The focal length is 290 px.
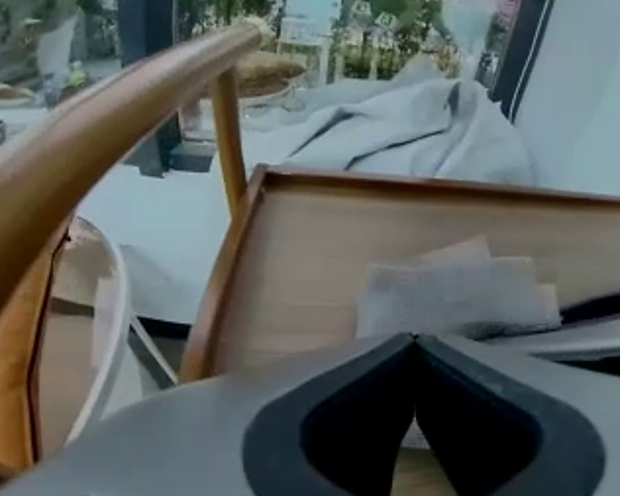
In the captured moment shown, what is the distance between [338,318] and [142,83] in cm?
15.7

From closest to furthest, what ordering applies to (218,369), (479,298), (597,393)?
(597,393)
(479,298)
(218,369)

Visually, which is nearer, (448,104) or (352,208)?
(352,208)

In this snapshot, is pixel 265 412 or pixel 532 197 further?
pixel 532 197

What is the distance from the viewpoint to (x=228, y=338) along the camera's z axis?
0.586 feet

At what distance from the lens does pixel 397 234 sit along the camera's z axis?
235 millimetres

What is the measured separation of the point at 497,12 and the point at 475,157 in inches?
18.70

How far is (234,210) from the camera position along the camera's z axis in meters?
0.26

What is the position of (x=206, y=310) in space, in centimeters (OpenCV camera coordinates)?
(-5.9, 3.6, 17.6)

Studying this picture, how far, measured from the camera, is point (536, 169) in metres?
0.50

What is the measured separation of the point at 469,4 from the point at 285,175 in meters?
0.68

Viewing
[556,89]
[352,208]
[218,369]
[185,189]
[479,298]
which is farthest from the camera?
[185,189]

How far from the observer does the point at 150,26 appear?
55.7 centimetres

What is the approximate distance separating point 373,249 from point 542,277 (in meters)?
0.15

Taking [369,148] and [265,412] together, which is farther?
[369,148]

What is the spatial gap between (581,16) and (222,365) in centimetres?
74.0

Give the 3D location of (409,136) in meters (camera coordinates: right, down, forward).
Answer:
(0.184, -0.216, 0.520)

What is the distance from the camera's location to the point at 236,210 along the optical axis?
0.778ft

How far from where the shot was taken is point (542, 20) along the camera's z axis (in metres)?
0.38

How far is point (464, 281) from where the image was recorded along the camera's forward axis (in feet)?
0.44

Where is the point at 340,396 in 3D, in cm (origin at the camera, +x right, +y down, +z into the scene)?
(0.6, 3.7, 7.2)

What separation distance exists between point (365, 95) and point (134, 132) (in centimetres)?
76.2

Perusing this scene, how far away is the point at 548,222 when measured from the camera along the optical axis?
0.788 feet
